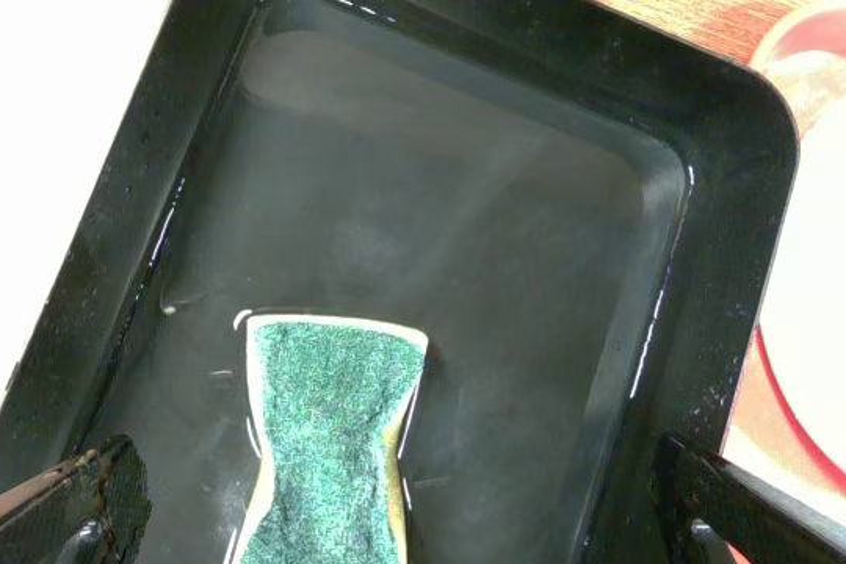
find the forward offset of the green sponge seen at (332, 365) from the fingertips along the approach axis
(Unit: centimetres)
5.0
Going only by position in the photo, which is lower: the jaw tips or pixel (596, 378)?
the jaw tips
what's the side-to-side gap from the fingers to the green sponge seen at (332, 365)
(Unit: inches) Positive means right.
-0.7
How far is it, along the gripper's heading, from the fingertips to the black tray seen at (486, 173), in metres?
0.111
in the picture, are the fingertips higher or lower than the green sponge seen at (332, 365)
lower
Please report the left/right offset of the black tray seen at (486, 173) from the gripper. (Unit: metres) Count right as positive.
+0.032
